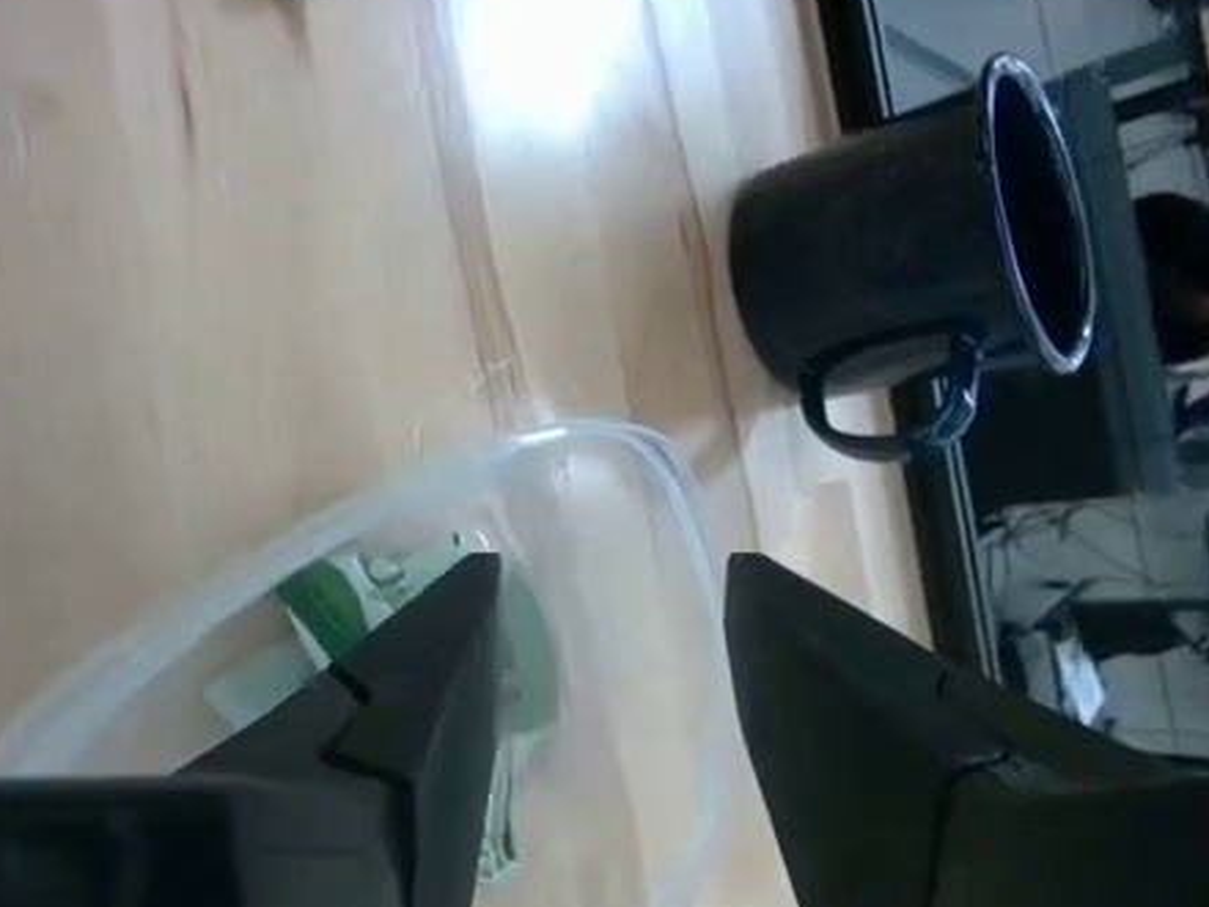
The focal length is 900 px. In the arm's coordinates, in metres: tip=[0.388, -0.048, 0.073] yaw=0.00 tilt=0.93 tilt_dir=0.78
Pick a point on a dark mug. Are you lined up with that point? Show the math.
Dark mug: at (913, 243)
Where the gripper would land, going straight down: (291, 627)
Gap right in the image ~ 0.161 m
Gap up in the image ~ 0.115 m
Image right, in the arm's axes = (cos(yaw), sin(yaw)) = (cos(0.00), sin(0.00)) = (1.000, 0.000)
Image up, in the arm's axes = (-sin(yaw), cos(yaw)) = (0.000, 1.000)
Move = gap right * image right + gap up * image up = 0.161 * (1.000, 0.000) + 0.115 * (0.000, 1.000) = (0.161, 0.115) m
Target = tip + move = (0.388, -0.048) + (0.161, 0.115) = (0.549, 0.067) m
Distance to move = sqrt(0.161**2 + 0.115**2) = 0.198 m
Lined up (within 0.02 m)? 0.198 >= 0.02, so no
